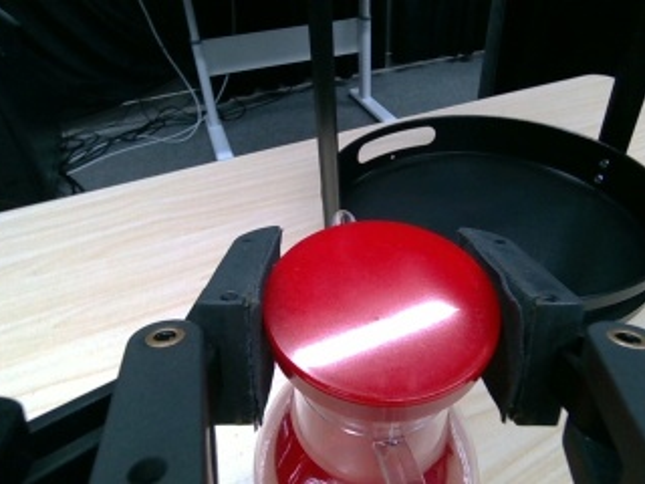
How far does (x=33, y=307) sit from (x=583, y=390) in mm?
347

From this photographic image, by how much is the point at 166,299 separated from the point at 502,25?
4.892 feet

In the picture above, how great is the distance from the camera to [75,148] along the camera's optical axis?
6.349 feet

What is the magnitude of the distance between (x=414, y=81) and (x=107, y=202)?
2119 millimetres

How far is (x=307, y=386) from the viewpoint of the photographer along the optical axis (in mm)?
71

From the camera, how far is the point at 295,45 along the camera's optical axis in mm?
1867

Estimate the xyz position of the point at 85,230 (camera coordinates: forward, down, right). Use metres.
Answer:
(0.381, -0.010, -0.205)

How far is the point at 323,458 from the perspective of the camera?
8.8 centimetres

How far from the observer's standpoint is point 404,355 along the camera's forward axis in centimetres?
7.3

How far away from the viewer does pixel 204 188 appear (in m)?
0.426

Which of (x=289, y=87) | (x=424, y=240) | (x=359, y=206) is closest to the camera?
(x=424, y=240)

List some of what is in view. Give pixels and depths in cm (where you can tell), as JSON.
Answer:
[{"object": "glossy red lid", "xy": [381, 311], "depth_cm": 8.0}, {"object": "clear jar", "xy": [363, 454]}]

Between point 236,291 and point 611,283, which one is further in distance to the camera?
point 611,283

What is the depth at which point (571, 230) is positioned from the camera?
337 mm

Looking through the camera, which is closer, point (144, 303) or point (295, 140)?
point (144, 303)

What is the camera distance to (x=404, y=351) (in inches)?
2.89

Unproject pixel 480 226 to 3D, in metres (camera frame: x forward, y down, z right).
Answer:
(0.350, -0.012, 0.128)

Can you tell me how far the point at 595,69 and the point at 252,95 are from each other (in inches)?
59.54
